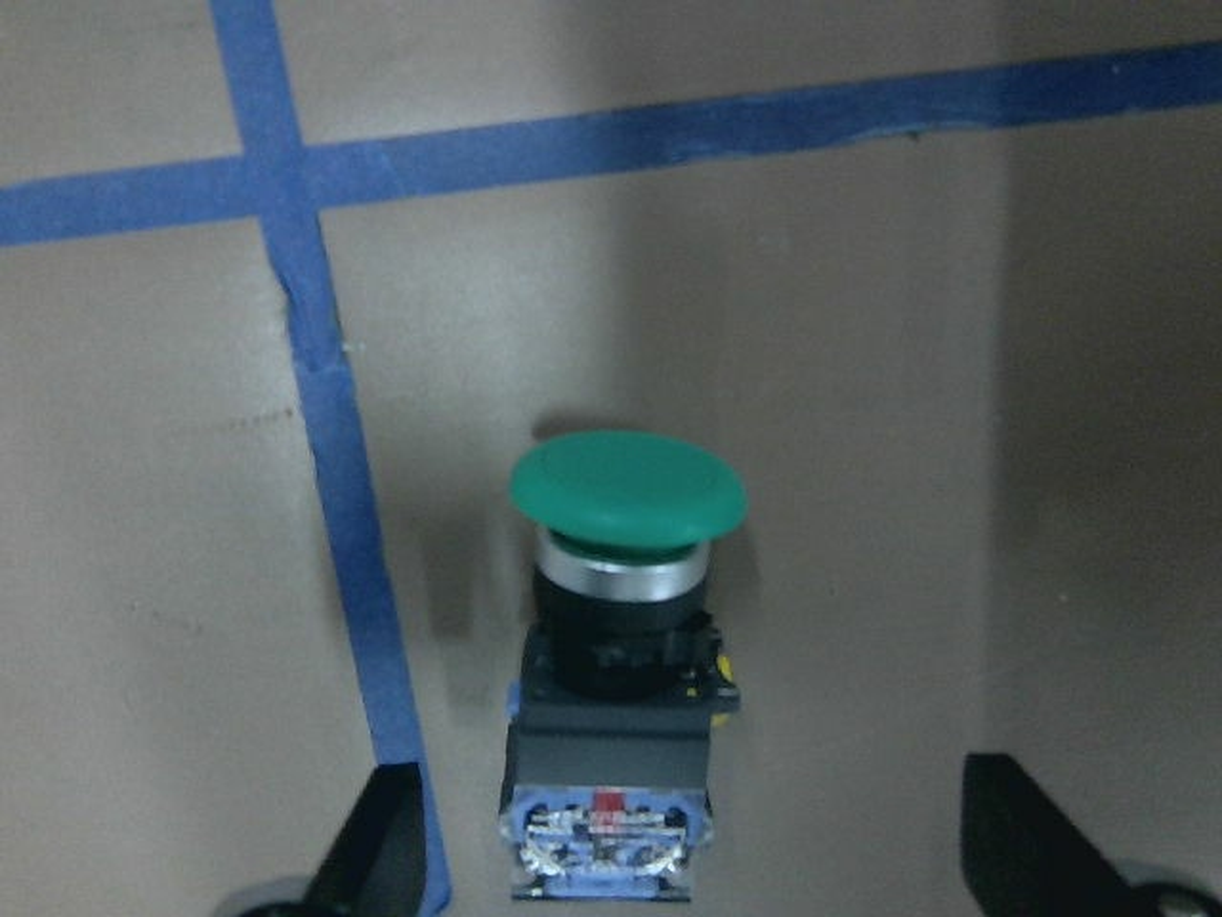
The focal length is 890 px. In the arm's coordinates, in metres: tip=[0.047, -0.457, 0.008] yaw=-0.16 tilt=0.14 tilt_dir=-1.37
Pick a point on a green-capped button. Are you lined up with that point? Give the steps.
Green-capped button: pixel (617, 488)
Going straight down, the gripper lands at: (685, 779)
Gap right in the image ≈ -0.011 m
Gap up in the image ≈ 0.057 m
Image right, in the arm's axes = (cos(yaw), sin(yaw)) = (cos(-0.16), sin(-0.16)) = (0.987, -0.159)
Image up, in the arm's axes = (-sin(yaw), cos(yaw)) = (0.159, 0.987)
Move = gap right × image right + gap up × image up = -0.011 × (0.987, -0.159) + 0.057 × (0.159, 0.987) = (-0.002, 0.058) m
Goal = tip + move = (0.047, -0.457) + (-0.002, 0.058) = (0.045, -0.399) m
Distance to move = √((-0.002)² + 0.058²) = 0.058 m
Lined up (within 0.02 m)? 0.058 ≥ 0.02, so no
